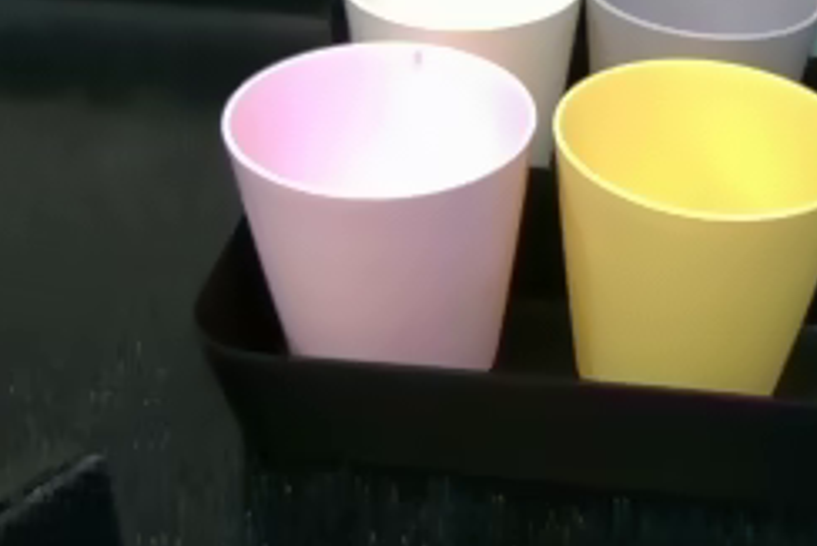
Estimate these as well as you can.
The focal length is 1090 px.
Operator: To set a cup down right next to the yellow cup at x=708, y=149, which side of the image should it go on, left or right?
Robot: right
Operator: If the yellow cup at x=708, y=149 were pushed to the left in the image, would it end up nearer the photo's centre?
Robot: yes
